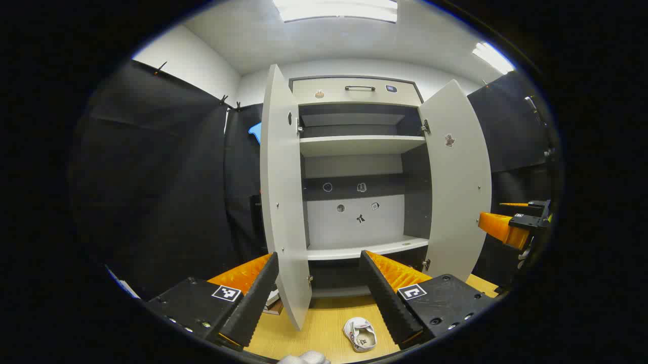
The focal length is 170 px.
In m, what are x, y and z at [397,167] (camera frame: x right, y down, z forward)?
(0.379, -0.108, 0.764)

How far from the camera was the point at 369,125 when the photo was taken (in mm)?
759

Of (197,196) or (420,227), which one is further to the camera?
(197,196)

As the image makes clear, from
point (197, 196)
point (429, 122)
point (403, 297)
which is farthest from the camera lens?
point (197, 196)

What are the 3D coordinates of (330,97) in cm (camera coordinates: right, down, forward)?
(2.8, -36.6, 51.0)

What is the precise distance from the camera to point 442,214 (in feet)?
1.395

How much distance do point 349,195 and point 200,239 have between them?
89.7cm

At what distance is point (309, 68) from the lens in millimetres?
1407

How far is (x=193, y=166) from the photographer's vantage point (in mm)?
709

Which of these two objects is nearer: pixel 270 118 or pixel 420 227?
pixel 270 118

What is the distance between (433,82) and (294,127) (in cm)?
225.9

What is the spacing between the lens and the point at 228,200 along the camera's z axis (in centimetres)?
96.7

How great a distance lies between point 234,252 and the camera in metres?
0.931

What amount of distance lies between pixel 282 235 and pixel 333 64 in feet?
6.719

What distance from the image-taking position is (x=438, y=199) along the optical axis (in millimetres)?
453

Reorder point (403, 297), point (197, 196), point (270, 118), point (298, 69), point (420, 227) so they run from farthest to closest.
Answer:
point (298, 69), point (197, 196), point (420, 227), point (270, 118), point (403, 297)

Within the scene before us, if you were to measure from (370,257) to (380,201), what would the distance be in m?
0.663

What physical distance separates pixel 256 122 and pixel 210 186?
23.21 inches

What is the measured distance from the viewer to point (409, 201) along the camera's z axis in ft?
2.248

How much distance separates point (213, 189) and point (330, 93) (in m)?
0.900

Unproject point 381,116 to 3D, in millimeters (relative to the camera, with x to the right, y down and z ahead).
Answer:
(263, -354, 630)

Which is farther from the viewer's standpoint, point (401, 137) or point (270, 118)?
point (401, 137)

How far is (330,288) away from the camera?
527mm
